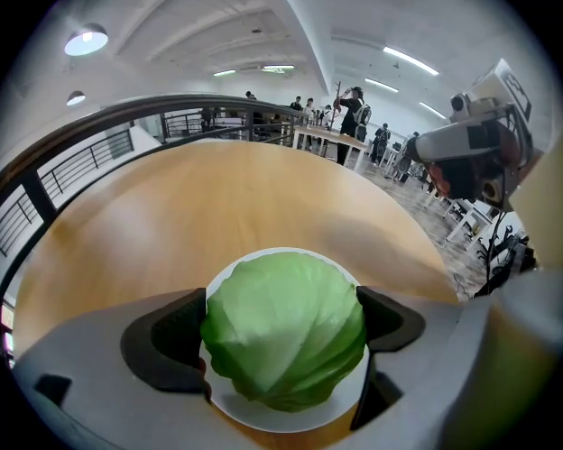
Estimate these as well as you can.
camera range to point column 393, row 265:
5.6 in
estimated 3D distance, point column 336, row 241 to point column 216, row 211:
6.4 in
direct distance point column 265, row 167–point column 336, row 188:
6.7 in
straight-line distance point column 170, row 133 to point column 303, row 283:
267.2 in
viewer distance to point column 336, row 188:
11.0 in
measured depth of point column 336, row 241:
6.5 in
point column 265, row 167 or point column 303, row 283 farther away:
point column 265, row 167
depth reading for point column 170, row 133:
150.9 in
